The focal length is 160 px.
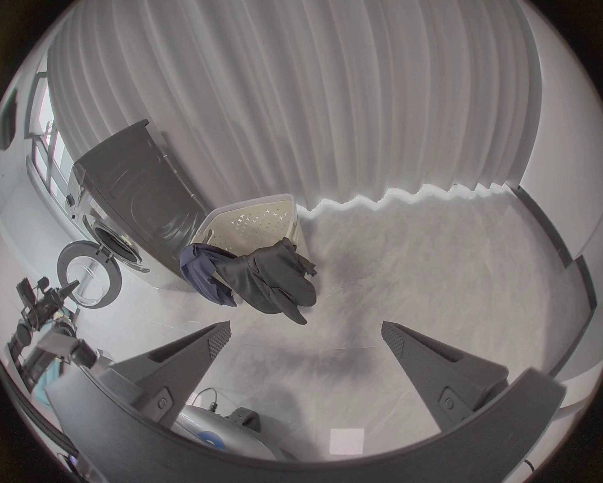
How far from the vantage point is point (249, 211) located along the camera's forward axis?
1.999 ft

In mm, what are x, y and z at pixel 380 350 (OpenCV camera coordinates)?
(266, 371, 455)

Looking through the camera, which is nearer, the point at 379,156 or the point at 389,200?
the point at 379,156

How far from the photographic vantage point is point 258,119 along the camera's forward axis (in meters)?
0.616

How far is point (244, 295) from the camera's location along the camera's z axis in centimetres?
49.3

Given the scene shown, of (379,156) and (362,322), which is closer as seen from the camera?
(362,322)

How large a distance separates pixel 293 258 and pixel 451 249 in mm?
753

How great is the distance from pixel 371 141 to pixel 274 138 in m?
0.463

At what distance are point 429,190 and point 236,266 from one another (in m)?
1.139

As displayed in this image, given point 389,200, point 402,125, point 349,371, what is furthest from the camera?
point 389,200

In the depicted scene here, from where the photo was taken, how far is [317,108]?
58.0 centimetres

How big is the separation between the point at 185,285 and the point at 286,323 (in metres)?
0.557

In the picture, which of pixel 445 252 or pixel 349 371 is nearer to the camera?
pixel 349 371

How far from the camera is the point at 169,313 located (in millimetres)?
761

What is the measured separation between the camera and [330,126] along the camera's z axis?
622mm

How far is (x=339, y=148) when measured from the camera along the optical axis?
0.697 m

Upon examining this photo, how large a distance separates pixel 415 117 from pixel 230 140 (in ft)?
3.003

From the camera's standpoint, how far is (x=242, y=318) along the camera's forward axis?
2.162 ft

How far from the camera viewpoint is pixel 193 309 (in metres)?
0.746

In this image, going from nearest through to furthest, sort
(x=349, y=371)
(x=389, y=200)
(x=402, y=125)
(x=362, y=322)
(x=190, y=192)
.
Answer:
(x=349, y=371)
(x=362, y=322)
(x=402, y=125)
(x=190, y=192)
(x=389, y=200)

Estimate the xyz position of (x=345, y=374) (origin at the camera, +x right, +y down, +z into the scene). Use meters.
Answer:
(0.144, 0.442, 0.435)

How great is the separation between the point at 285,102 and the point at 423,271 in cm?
90.3

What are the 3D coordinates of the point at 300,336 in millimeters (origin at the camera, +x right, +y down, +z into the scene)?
(-6, 357, 558)
